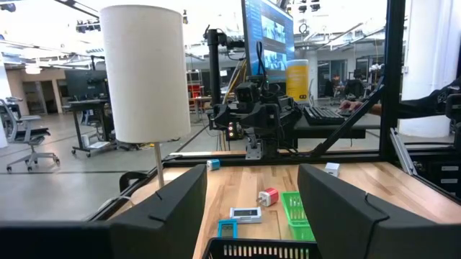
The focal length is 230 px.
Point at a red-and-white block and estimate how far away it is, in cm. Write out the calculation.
Position in the image: (266, 196)
Edge pixels: (259, 200), (278, 193)
Size in the image = sqrt((278 - 259)^2 + (200 - 193)^2) = 20 px
Real size: about 4.5 cm
Distance = focal length * real size / size in the image = 230 * 4.5 / 20 = 51.8 cm
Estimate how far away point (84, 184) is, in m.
2.730
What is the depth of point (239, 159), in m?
0.783
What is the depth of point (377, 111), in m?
0.748
